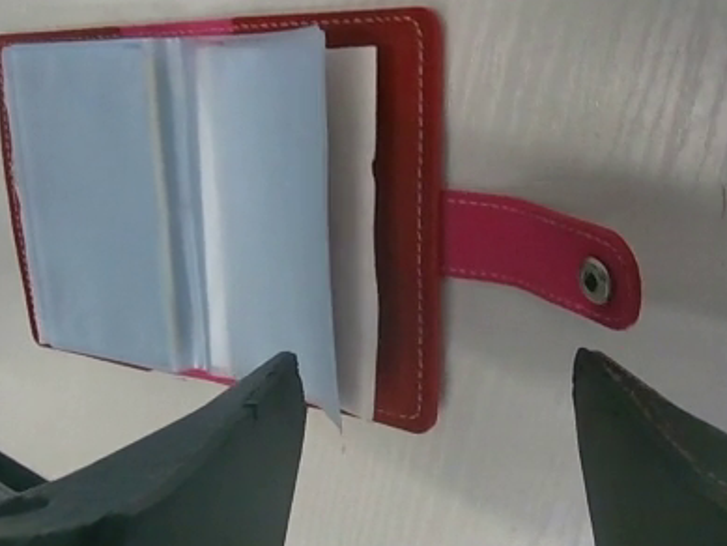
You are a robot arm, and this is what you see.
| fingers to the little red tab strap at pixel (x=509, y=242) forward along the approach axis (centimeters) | 3 |
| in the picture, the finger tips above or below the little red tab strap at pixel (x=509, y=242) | below |
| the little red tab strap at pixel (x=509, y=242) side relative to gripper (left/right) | right |
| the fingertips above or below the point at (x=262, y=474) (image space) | above |
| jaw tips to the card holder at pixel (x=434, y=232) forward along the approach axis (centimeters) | 4 |
